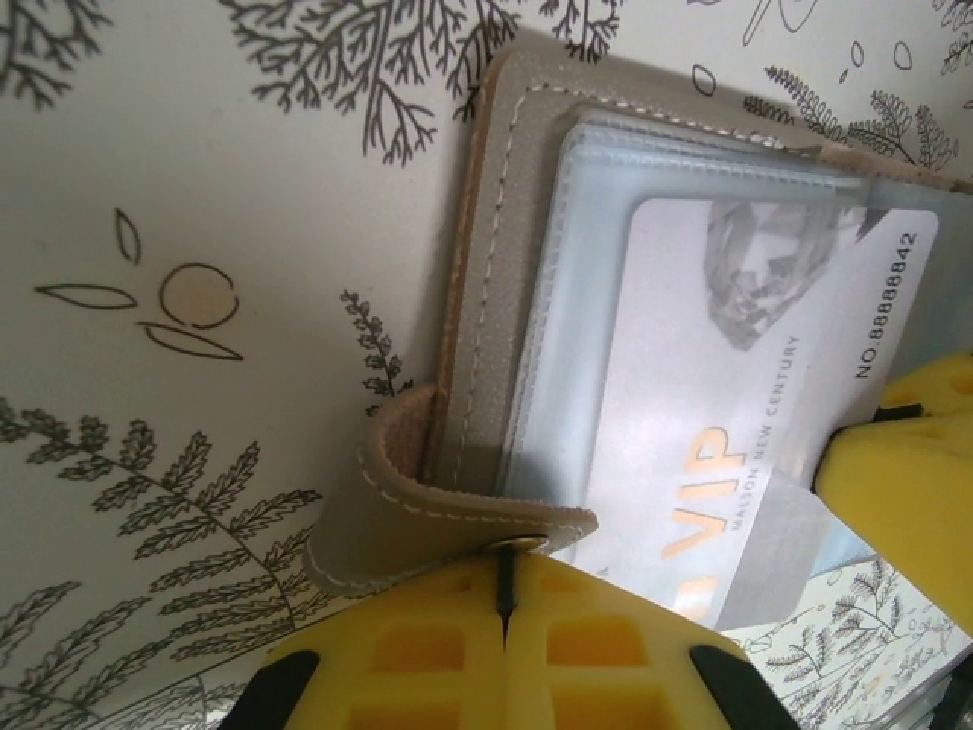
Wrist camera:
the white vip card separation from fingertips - 0.059 m
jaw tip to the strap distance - 0.029 m
